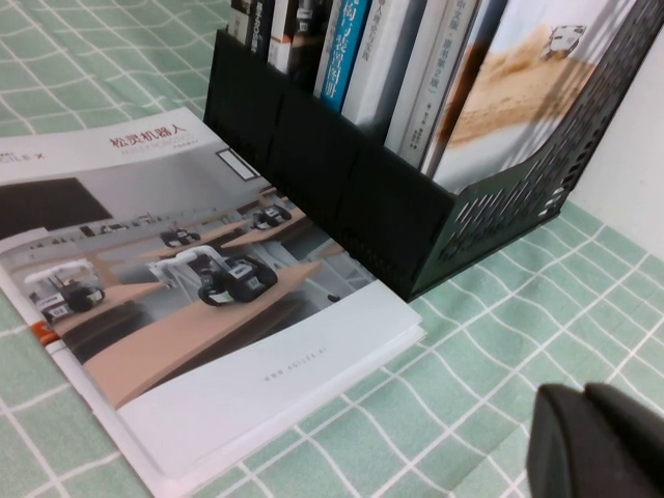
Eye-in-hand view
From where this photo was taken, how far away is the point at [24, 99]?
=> 52.0 cm
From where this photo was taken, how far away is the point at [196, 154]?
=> 51.4 cm
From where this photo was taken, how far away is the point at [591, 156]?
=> 54.9 cm
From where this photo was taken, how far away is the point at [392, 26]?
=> 41.3 cm
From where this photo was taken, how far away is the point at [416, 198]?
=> 41.1 cm
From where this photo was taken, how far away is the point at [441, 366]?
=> 40.5 cm
